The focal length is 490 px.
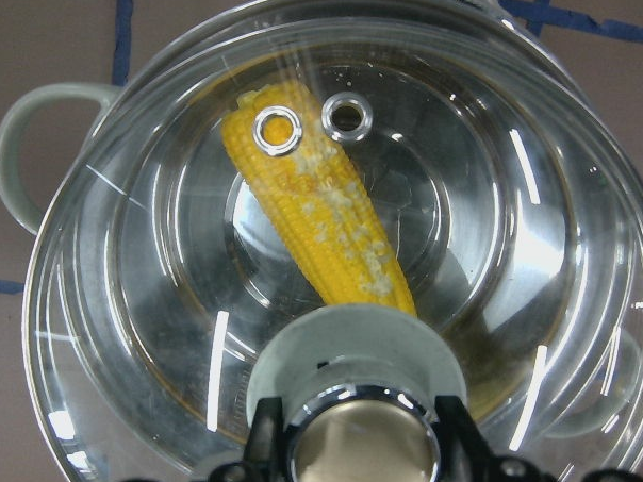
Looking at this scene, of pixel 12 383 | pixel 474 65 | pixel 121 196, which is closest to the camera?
pixel 474 65

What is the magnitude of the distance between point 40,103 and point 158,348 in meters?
0.125

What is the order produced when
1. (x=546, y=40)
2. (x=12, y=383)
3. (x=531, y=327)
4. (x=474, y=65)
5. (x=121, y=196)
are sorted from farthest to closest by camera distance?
(x=12, y=383) > (x=546, y=40) > (x=531, y=327) > (x=121, y=196) > (x=474, y=65)

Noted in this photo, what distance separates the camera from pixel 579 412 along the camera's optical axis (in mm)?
219

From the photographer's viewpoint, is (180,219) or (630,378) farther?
(180,219)

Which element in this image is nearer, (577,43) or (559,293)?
(559,293)

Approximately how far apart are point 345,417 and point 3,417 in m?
0.370

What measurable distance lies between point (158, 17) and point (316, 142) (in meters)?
0.134

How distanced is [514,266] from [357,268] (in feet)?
0.287

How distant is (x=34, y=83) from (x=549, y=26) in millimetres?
314

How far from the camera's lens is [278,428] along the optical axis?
14.0cm

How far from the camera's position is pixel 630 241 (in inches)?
7.74

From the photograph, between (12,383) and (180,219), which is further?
(12,383)

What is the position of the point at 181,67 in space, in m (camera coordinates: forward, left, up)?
(0.167, 0.047, 0.059)

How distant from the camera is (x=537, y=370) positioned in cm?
23.7

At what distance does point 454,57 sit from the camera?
17.5 centimetres

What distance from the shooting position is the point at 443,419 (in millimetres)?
144

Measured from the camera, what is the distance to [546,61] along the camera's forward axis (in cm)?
17.7

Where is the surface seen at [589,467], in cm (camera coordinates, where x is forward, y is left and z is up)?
(20.9, -11.5, -9.8)

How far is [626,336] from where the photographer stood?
21.1cm

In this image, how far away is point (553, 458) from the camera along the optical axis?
22.0 cm

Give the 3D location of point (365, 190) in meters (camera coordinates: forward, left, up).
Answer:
(0.256, -0.023, 0.026)

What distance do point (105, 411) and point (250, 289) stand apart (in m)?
0.111
